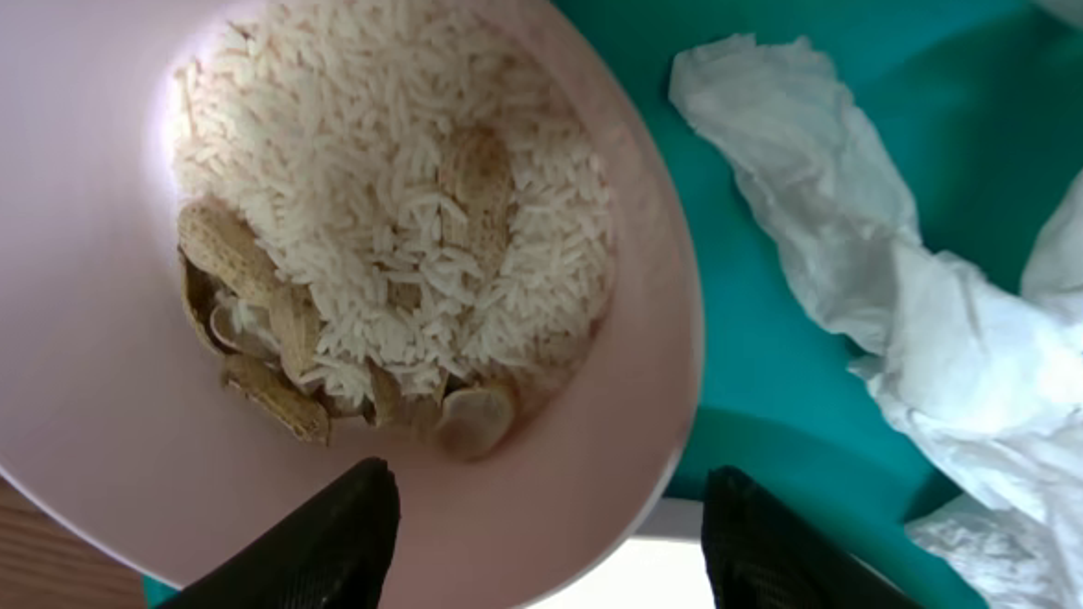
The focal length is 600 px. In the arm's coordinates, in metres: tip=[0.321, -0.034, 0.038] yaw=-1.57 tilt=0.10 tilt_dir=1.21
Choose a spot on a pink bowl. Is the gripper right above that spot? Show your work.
Pink bowl: at (163, 469)
Spot straight below the gripper: (560, 381)
Error right in the picture: about -0.079 m
Error up in the picture: about -0.016 m
Picture right, in the arm's axes = (cos(yaw), sin(yaw)) = (cos(-1.57), sin(-1.57)) = (0.001, -1.000)
Picture up, in the arm's axes = (-sin(yaw), cos(yaw)) = (1.000, 0.001)
Move = error right * picture right + error up * picture up = -0.079 * (0.001, -1.000) + (-0.016) * (1.000, 0.001) = (-0.016, 0.079) m
Target = tip + move = (0.321, -0.034) + (-0.016, 0.079) = (0.305, 0.045) m
Length of the move = sqrt((-0.016)^2 + 0.079^2) = 0.081 m
Lined up (within 0.02 m)? 0.081 >= 0.02, so no
